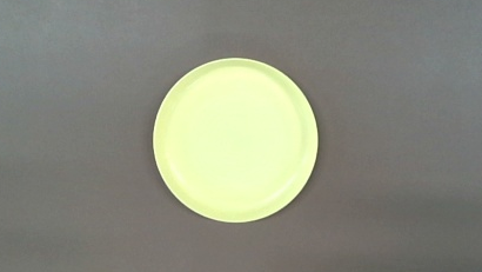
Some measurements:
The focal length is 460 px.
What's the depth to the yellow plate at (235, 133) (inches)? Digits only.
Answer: 20.7
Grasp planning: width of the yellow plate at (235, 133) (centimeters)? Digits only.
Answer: 18.7
